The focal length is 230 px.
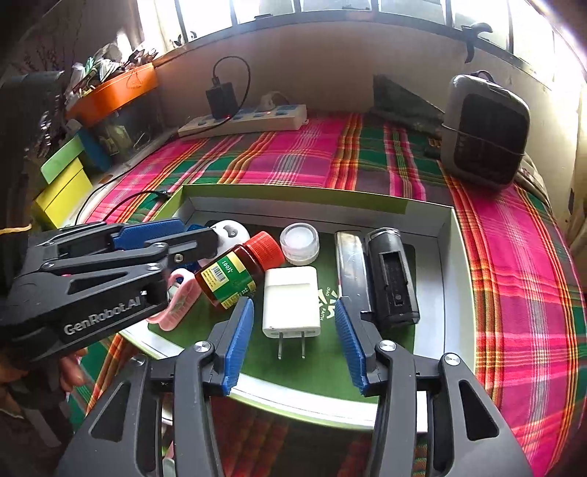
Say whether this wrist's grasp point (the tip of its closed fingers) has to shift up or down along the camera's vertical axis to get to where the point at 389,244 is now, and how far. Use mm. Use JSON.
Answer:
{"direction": "up", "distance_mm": 37}

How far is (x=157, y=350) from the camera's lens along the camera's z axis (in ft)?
0.431

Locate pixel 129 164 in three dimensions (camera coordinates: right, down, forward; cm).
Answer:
(-37.5, -18.8, 39.6)

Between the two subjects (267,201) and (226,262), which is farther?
(267,201)

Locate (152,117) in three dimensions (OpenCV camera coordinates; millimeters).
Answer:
(-374, -346, 447)

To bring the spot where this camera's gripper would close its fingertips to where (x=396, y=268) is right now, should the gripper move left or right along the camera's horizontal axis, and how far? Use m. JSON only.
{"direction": "right", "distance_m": 0.063}

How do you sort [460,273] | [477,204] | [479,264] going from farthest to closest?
[477,204] > [479,264] > [460,273]

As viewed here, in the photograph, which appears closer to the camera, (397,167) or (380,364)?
(380,364)

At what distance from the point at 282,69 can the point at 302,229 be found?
383 millimetres

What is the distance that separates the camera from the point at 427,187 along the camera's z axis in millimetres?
213

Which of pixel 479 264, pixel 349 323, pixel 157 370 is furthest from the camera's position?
pixel 479 264

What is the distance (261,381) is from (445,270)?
14.7cm

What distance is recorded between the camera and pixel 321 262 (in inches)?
6.51

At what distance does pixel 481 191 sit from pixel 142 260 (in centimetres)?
33.2

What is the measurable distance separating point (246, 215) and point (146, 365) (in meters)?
0.161

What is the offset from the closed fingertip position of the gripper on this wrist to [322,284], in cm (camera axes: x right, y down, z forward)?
(2.0, -1.0, 2.5)

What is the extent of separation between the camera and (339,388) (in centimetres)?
11.0

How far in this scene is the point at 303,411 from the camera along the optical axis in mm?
102

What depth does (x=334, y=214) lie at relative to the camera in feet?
0.579

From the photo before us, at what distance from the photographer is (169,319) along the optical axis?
0.134 meters

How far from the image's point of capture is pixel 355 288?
138 millimetres

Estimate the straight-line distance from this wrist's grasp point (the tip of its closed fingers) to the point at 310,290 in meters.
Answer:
0.015

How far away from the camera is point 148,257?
0.089 meters

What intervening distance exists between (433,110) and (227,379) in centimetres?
42.3

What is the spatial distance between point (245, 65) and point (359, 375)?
52.2 cm

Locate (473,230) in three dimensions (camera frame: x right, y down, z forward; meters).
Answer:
(0.175, -0.016, 0.166)

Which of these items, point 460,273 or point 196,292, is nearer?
point 460,273
